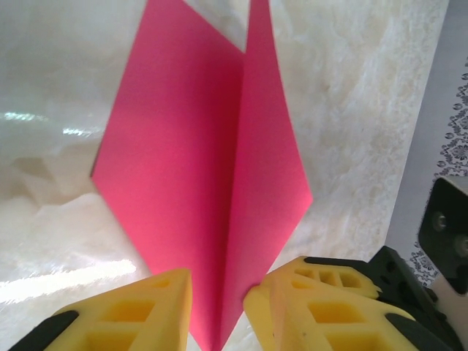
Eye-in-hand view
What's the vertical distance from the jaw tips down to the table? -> 7.5 cm.
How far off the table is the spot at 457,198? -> 12.0 cm.
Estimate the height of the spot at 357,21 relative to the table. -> 0.0 cm.
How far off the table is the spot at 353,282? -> 9.3 cm.
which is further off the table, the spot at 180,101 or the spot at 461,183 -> The spot at 461,183.
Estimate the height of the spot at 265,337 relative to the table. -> 7.8 cm.
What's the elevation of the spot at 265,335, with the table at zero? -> 7.8 cm.
